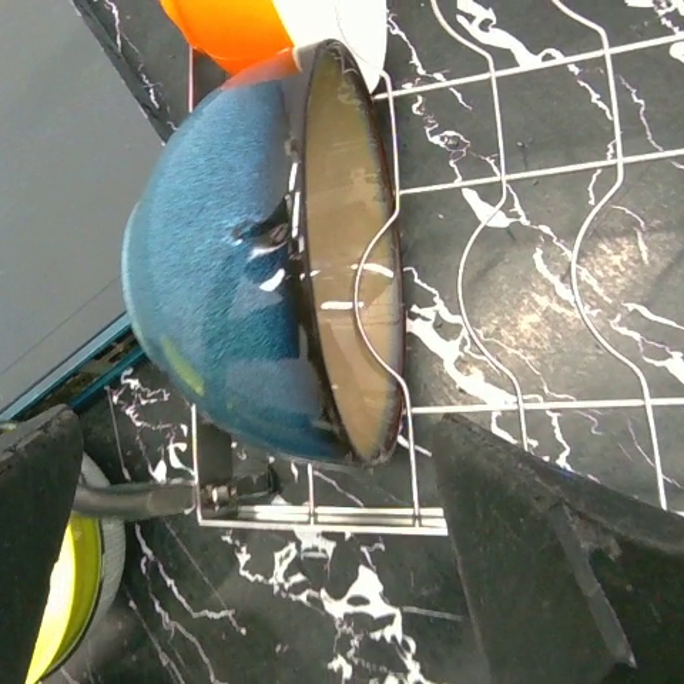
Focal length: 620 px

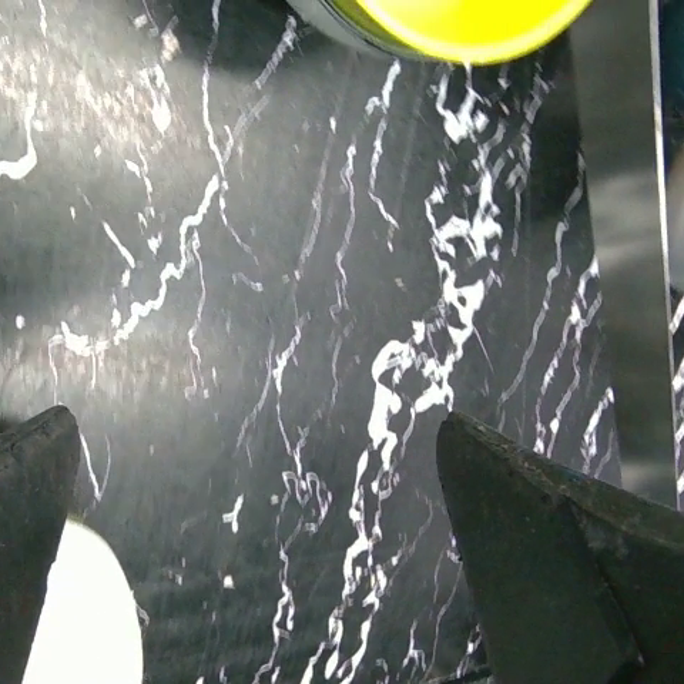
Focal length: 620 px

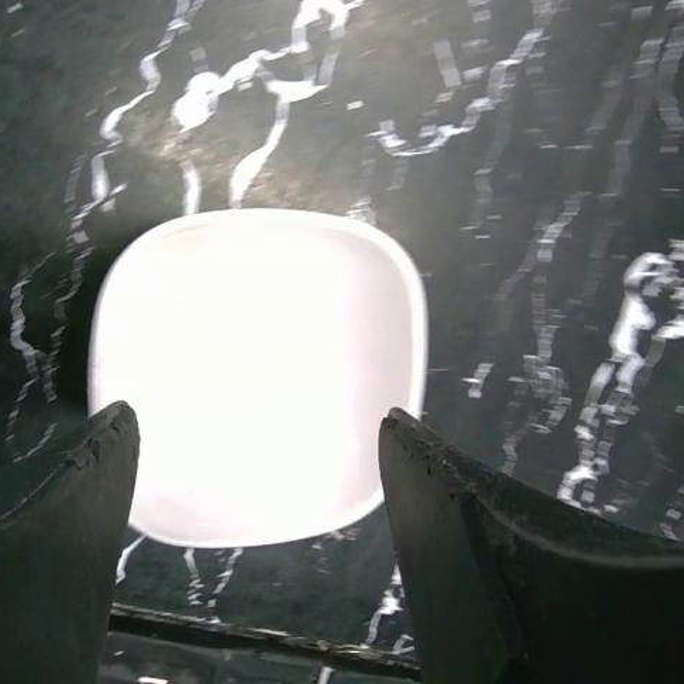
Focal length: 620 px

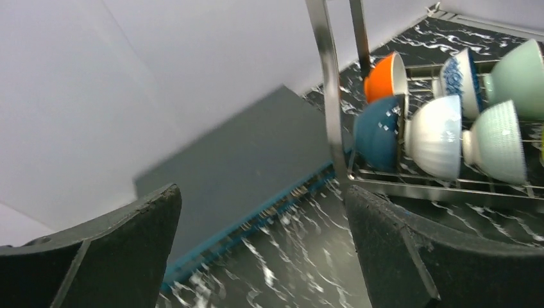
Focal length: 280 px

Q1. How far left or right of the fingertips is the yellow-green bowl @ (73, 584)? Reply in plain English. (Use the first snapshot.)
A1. To line the gripper up with the yellow-green bowl @ (73, 584), it needs to move 6.9 cm to the left.

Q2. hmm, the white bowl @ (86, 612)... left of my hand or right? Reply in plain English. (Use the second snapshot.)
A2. The lateral correction needed for the white bowl @ (86, 612) is to the left.

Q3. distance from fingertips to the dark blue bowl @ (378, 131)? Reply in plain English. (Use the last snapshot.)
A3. Straight-line range from the fingertips to the dark blue bowl @ (378, 131): 29.0 cm.

